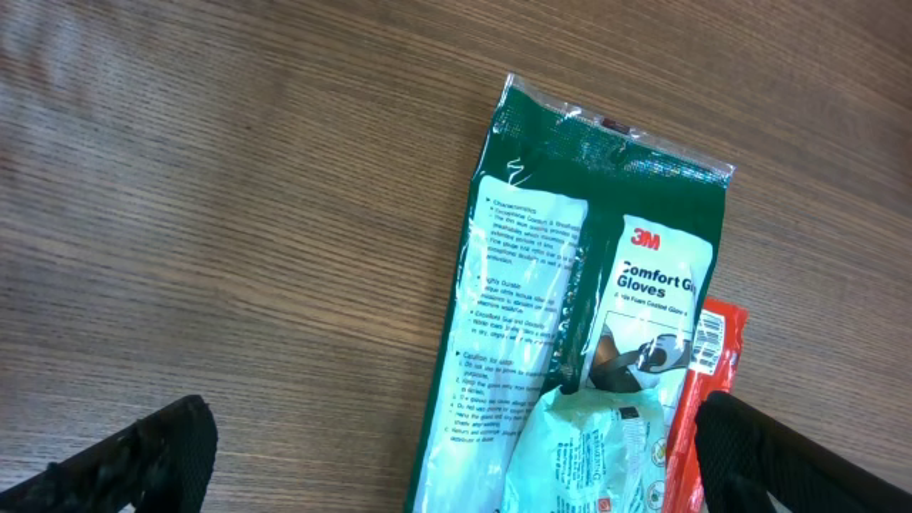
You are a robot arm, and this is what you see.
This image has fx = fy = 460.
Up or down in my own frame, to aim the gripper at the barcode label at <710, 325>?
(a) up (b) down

b

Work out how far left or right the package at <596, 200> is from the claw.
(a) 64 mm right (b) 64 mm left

a

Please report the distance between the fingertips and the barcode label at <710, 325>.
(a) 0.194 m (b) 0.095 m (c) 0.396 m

a

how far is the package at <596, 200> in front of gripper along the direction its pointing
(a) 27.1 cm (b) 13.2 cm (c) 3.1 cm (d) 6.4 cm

b

